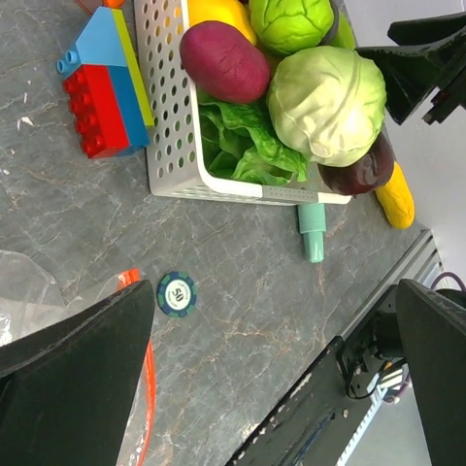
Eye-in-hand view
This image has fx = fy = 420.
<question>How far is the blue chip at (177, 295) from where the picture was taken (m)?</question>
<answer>Around 0.368 m.</answer>
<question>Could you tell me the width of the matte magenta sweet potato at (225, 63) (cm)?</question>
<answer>My estimate is 4.6 cm.</answer>
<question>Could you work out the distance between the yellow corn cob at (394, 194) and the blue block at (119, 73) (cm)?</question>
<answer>Approximately 46.3 cm.</answer>
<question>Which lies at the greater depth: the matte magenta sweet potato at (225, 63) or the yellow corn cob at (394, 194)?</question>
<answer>Looks like the yellow corn cob.</answer>
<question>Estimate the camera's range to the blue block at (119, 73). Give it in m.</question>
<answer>Approximately 0.327 m.</answer>
